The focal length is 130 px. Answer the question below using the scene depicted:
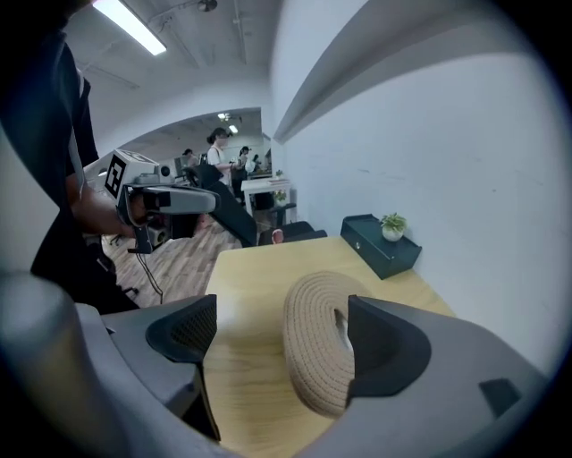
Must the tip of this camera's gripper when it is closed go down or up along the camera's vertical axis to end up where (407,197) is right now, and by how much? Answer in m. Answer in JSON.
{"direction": "up", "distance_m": 0.148}

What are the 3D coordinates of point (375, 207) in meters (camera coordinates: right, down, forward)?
(0.354, -0.080, 0.472)

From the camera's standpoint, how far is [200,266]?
1.353 m

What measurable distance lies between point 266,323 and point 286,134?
207.9 centimetres

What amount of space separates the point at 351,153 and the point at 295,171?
1.054 m

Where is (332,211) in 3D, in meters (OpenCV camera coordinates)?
(0.298, -0.108, 0.837)

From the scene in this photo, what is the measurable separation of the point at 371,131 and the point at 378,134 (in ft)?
0.140

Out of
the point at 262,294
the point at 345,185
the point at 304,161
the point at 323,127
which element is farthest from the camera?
the point at 304,161

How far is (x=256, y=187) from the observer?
1410 millimetres

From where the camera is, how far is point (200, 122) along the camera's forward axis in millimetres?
2958

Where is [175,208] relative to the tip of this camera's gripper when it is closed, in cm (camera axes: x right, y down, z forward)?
(-12.9, -7.8, 3.5)

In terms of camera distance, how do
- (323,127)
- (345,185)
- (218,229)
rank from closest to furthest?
(345,185) < (323,127) < (218,229)

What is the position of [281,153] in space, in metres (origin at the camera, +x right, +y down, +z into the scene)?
(-0.057, -1.281, 2.144)

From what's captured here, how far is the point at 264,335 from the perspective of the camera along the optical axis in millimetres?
223

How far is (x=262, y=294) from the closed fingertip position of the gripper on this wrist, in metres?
0.236

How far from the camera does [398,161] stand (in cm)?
33.3

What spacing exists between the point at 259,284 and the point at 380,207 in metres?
0.493

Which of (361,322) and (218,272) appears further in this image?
(218,272)

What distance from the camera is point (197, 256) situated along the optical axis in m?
1.504

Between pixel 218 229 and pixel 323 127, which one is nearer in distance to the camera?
pixel 323 127

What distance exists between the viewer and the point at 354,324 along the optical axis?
0.071 m

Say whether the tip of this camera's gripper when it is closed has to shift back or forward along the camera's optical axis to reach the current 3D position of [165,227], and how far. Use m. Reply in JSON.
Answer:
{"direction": "forward", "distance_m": 0.071}

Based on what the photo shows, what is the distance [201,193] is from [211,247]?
1762mm

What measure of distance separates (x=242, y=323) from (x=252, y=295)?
0.073m

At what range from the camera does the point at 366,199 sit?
20.28 inches

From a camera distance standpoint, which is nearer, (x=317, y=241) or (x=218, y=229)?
(x=317, y=241)

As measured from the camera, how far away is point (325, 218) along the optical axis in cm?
94.2
